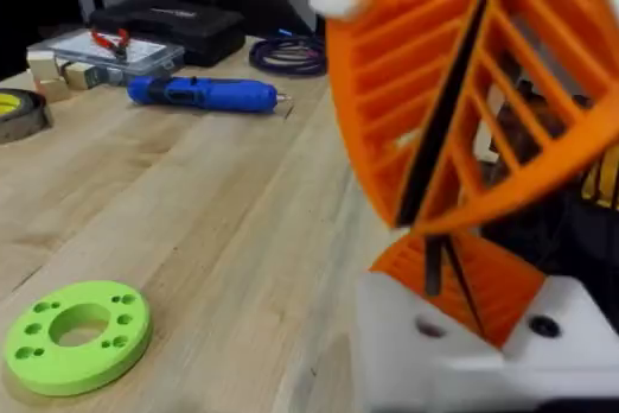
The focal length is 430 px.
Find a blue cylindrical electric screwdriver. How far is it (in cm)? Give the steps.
Pixel: (202, 91)
Opposite edges: (127, 88), (279, 98)
Size in the image = √((279 - 127)² + (98 - 88)²) = 152 px
Real size ≈ 21.0 cm
Depth = focal length × real size / size in the image = 430 × 21.0 / 152 = 59.4 cm
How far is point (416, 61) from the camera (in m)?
0.130
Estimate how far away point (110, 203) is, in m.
0.440
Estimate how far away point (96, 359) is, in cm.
28.2
